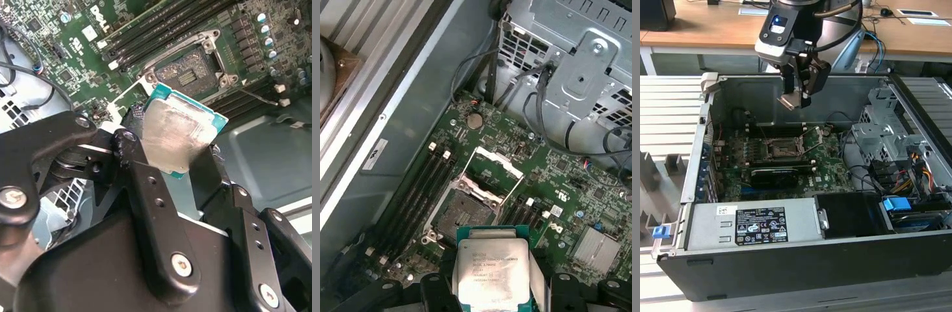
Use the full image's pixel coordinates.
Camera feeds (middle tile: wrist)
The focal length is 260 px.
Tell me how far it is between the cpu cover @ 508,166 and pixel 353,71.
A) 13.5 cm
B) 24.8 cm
B) 24.8 cm
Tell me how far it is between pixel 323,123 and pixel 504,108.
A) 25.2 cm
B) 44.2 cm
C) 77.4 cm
A) 25.2 cm
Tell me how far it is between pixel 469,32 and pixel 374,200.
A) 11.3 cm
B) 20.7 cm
B) 20.7 cm
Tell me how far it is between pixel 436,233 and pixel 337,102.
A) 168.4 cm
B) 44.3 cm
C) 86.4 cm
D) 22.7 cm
D) 22.7 cm
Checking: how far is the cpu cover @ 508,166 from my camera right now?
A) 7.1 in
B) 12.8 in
B) 12.8 in
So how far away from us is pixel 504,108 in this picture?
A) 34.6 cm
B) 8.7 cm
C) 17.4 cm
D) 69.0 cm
A) 34.6 cm
